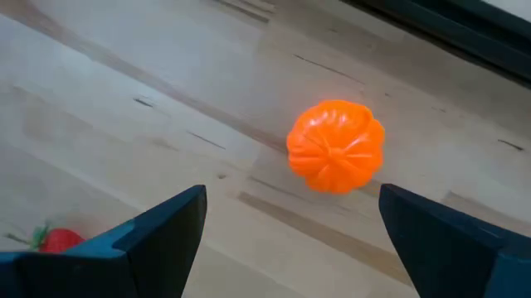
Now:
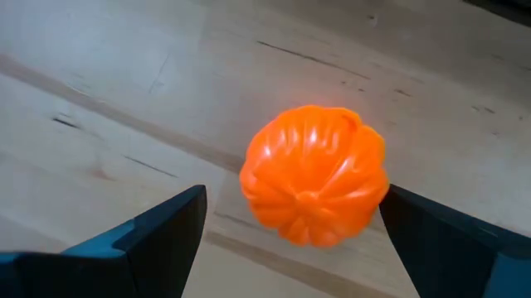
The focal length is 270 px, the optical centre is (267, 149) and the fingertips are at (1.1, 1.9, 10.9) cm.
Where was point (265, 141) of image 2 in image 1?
[311, 116]
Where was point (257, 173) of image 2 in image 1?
[305, 134]
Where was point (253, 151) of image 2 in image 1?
[301, 123]
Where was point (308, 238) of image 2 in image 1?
[329, 184]
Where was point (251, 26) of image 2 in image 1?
[292, 45]
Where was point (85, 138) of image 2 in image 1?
[156, 115]
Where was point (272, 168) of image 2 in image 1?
[316, 132]
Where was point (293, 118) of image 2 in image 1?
[330, 105]
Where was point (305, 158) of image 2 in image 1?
[338, 128]
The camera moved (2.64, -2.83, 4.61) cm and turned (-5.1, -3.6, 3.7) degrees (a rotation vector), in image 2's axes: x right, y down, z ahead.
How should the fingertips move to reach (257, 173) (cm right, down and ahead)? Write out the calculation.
Same point in image 1: (305, 134)
Lens distortion: small
Corrected for the turn = (305, 134) rotated by (5.1, 3.6, -3.7) degrees = (321, 106)
Disparity in y = 106 - 173 = -67 px
Pixels from centre = 106 - 149 = -43 px
Depth = (focal length * move down - pixels from centre * move ahead) / disparity = (270 * (-2.83) - (-43) * 4.61) / (-67) = (-764.1 - (-198.23)) / (-67) = -565.87 / (-67) = 8.4 cm
Right of the camera = (x - centre x) * depth / focal length = (257 - 267) * 8.4 / 270 = -0.3 cm
Down from the camera = (y - centre y) * depth / focal length = (173 - 149) * 8.4 / 270 = 0.7 cm
From the fingertips = (right, down, depth) - fingertips = (-0.3, 0.7, 8.4) - (1.1, 1.9, 10.9) = (-1.4, -1.2, -2.5) cm
Between the fingers? no
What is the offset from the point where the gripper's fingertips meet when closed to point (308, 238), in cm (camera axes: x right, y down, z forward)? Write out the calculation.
Same point in image 1: (329, 184)
Lens distortion: small
Corrected for the turn = (329, 184) rotated by (5.1, 3.6, -3.7) degrees = (348, 156)
Disparity in y = 156 - 238 = -82 px
Pixels from centre = 156 - 149 = 7 px
Depth = (focal length * move down - pixels from centre * move ahead) / disparity = (270 * (-2.83) - 7 * 4.61) / (-82) = (-764.1 - 32.27) / (-82) = -796.37 / (-82) = 9.7 cm
Right of the camera = (x - centre x) * depth / focal length = (308 - 267) * 9.7 / 270 = 1.5 cm
Down from the camera = (y - centre y) * depth / focal length = (238 - 149) * 9.7 / 270 = 3.2 cm
From the fingertips = (right, down, depth) - fingertips = (1.5, 3.2, 9.7) - (1.1, 1.9, 10.9) = (0.4, 1.3, -1.2) cm
Between the fingers? yes
